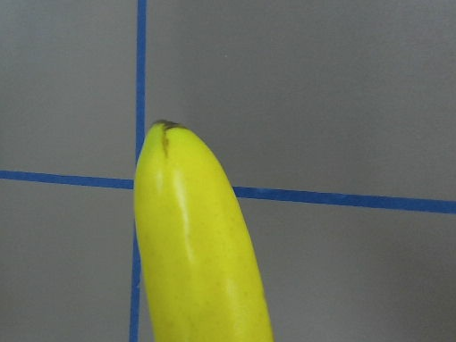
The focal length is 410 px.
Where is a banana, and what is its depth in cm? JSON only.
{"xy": [214, 338], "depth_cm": 13.2}
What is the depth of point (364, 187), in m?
0.344
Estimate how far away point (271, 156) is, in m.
0.371
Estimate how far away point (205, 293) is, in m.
0.134
